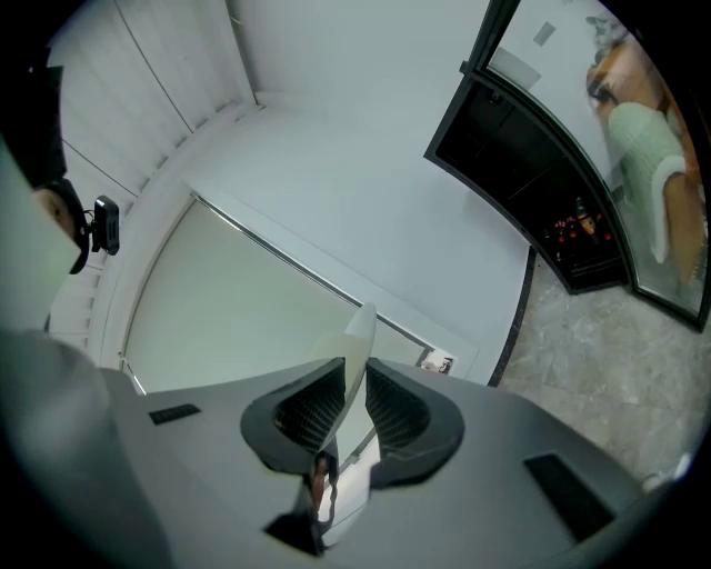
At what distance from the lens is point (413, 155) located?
0.87 metres

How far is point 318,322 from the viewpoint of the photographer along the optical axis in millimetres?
789

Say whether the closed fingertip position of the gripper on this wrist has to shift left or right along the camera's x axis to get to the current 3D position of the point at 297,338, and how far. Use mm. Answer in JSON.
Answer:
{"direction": "left", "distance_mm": 284}

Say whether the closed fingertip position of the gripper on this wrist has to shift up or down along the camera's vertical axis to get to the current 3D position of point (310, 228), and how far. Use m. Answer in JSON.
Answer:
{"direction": "up", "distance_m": 0.287}

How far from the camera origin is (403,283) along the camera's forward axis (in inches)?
28.62

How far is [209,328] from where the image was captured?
0.76m

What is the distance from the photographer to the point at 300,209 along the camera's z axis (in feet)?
2.55

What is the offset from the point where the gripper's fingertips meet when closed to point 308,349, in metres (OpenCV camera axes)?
(-0.228, 0.295, 0.660)

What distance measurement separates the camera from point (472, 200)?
0.83m

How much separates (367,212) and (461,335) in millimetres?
737

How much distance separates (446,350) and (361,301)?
45.0 cm

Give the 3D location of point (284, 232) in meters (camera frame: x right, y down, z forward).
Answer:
(-0.342, -0.216, 0.754)

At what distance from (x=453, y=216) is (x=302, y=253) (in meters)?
0.80

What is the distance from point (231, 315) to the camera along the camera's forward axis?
2.555ft

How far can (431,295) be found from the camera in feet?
2.37

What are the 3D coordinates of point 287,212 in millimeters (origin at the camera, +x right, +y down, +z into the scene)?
(-346, -325, 774)

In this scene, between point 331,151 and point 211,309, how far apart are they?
1.15 metres

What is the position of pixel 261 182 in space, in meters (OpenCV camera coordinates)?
(-0.540, -0.541, 0.808)

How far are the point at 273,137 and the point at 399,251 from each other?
45.03 inches

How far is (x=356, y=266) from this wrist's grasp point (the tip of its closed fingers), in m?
0.64

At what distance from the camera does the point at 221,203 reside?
78.5 cm

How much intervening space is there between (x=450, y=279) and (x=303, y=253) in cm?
69.2
